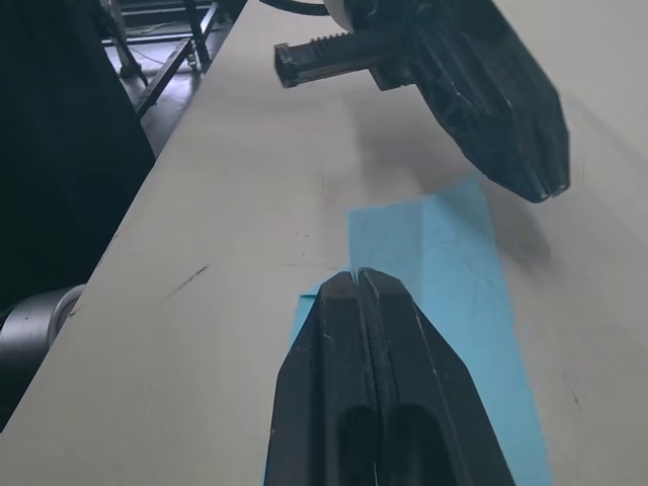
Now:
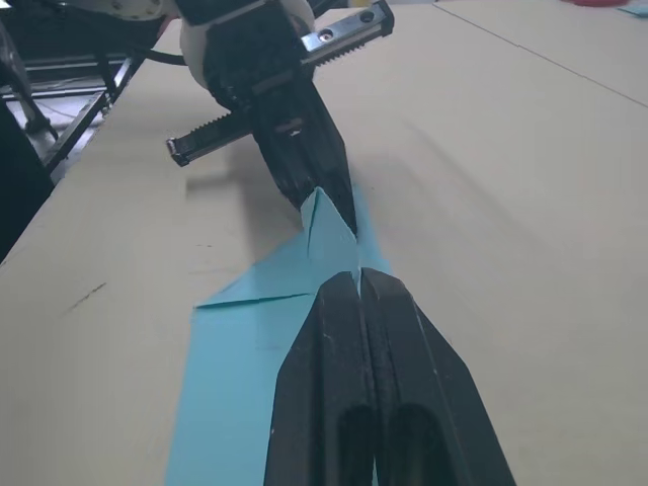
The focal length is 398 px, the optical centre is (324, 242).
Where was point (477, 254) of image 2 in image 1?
[615, 274]
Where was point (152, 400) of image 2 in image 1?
[255, 400]
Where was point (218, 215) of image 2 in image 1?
[318, 198]
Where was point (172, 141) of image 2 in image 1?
moved
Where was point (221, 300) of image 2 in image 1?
hidden
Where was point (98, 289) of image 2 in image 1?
[201, 270]
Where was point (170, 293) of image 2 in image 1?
[271, 283]
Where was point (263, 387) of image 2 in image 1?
hidden
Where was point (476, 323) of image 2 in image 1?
[613, 362]
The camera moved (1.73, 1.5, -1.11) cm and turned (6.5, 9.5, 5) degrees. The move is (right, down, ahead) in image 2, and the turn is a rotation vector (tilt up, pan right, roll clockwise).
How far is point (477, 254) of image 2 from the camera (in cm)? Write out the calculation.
Same point in image 1: (615, 274)
Lens distortion: small
Corrected for the turn = (615, 274) rotated by (-6.5, -9.5, -5) degrees = (530, 294)
Disparity in x = 530 - 477 = 53 px
Pixels from centre = 530 - 324 = 206 px
Depth = (focal length * move right - pixels from centre * move ahead) / disparity = (398 * 1.73 - 206 * (-1.11)) / 53 = (688.54 - (-228.66)) / 53 = 917.2 / 53 = 17.3 cm
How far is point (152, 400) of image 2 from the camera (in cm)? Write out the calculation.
Same point in image 1: (255, 400)
Lens distortion: small
Corrected for the turn = (255, 400) rotated by (-6.5, -9.5, -5) degrees = (196, 472)
Disparity in y = 472 - 400 = 72 px
Pixels from centre = 472 - 242 = 230 px
Depth = (focal length * move down - pixels from centre * move ahead) / disparity = (398 * 1.5 - 230 * (-1.11)) / 72 = (597 - (-255.3)) / 72 = 852.3 / 72 = 11.8 cm
